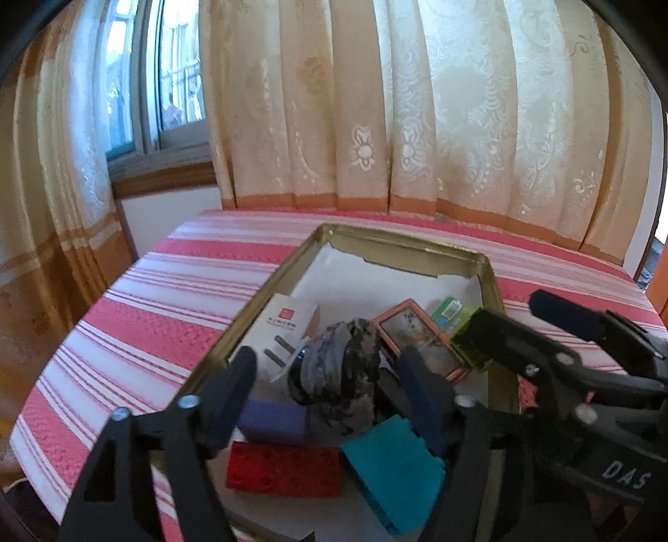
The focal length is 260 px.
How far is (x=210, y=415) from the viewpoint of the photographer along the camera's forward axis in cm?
6.8

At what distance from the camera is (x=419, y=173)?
0.39 m

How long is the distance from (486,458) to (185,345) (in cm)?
24.1

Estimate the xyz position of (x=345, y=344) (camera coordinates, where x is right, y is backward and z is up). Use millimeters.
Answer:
(9, -124, -29)

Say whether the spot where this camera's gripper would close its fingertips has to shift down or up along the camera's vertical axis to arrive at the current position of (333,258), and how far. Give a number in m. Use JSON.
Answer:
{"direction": "up", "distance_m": 0.066}

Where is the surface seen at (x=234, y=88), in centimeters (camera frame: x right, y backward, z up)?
(-16.2, -32.7, 34.7)

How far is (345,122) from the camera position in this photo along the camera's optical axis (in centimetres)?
35.3

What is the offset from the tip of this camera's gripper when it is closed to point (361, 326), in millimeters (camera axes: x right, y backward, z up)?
(20, -11, 12)

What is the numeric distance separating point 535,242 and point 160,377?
2.120ft

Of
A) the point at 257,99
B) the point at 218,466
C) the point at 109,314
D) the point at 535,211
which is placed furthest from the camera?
the point at 535,211

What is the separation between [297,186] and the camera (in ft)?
1.46

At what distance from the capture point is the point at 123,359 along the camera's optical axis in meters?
0.19

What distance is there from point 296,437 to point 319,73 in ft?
1.53

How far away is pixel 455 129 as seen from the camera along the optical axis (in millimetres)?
341

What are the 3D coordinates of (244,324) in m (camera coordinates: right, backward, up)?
(-0.061, -0.181, -0.029)

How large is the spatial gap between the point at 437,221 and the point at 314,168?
249 mm

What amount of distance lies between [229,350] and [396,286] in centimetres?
18.3

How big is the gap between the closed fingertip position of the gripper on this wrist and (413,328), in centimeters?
7.0

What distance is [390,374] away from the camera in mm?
157

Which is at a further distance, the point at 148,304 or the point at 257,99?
the point at 257,99

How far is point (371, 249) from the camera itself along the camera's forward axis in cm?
29.6

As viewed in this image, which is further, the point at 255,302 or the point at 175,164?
the point at 175,164

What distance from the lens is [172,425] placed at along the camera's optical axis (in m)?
0.06

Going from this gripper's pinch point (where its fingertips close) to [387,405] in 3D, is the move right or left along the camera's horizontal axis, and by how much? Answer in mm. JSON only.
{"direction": "right", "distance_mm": 38}

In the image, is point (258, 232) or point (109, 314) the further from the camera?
point (258, 232)

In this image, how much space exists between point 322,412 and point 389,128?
0.42m

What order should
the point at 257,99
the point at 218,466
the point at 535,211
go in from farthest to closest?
1. the point at 535,211
2. the point at 257,99
3. the point at 218,466
